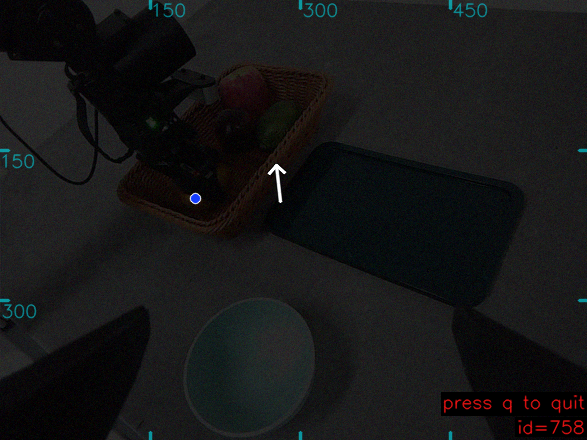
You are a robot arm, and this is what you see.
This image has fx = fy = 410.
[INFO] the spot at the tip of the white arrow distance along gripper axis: 39.2 centimeters.
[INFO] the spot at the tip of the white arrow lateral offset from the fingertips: Left by 3.0 centimeters.
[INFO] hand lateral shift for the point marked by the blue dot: Left by 13.3 centimeters.
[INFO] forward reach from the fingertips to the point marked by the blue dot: 38.8 centimeters.
